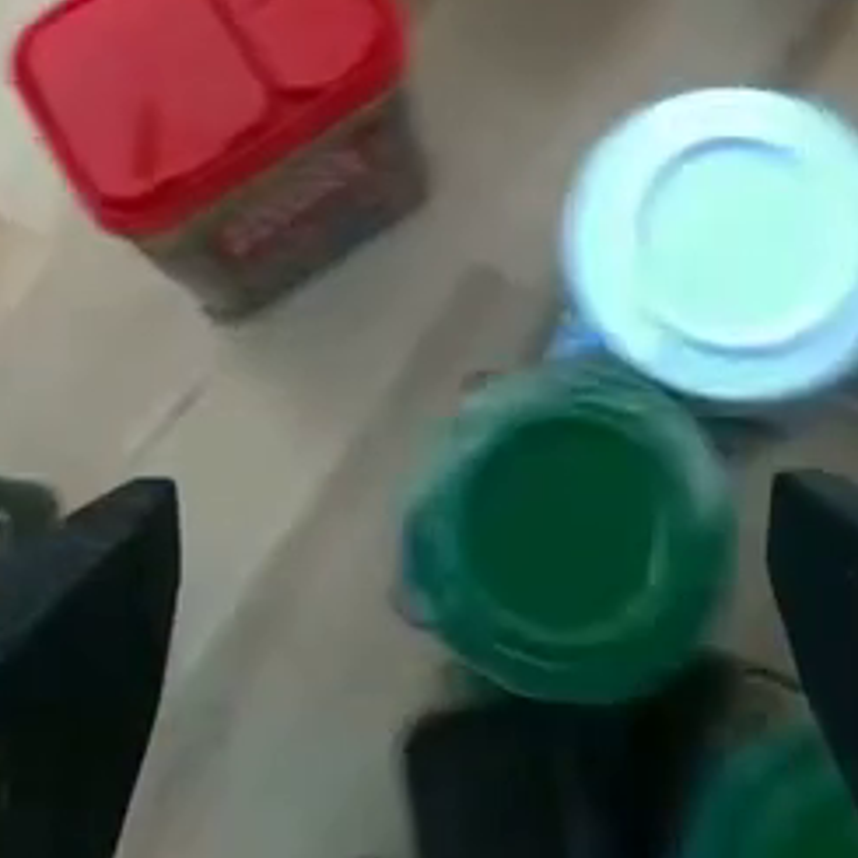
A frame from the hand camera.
- If a laser dot intended for the lid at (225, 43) fell on the green-lidded jar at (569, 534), would the dot be off to the left or right of where it should be?
- right
- To tow the lid farther from the green-lidded jar, which way should the robot drag it, left or right?
- left
- If a gradient fades the image to black at its top edge, which of the lid or the green-lidded jar would be dimmed more?
- the lid
